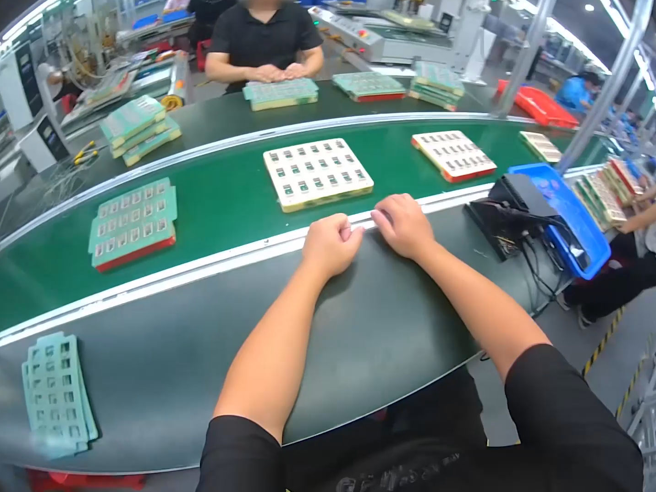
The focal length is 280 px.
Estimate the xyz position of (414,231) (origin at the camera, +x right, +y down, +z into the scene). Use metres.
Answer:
(0.144, -0.026, 0.457)

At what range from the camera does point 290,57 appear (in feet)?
3.332

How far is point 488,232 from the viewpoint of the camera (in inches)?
21.88

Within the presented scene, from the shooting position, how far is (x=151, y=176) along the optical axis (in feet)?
1.842

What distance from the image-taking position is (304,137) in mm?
710

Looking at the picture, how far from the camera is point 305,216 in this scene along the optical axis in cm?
57.3

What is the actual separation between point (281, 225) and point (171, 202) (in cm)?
24.0

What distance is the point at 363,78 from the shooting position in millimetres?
840

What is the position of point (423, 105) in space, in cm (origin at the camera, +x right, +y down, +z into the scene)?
(33.3, -49.7, 86.2)

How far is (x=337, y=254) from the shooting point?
16.29 inches

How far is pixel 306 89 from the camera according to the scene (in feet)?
2.498

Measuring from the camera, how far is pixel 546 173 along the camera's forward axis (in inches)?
27.46

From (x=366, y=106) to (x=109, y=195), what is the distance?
0.767 m

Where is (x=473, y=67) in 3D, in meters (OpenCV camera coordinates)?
(0.687, -0.868, 1.012)

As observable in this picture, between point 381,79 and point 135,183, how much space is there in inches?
32.58
